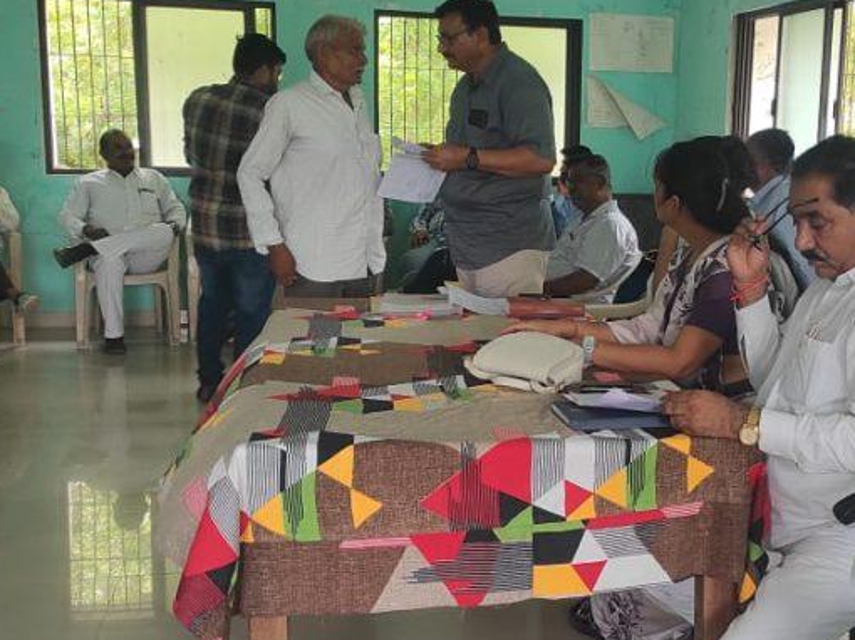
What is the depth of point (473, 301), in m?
2.986
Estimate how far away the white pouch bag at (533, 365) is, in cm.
213.5
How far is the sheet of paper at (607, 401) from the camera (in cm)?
193.5
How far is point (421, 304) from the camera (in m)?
2.994
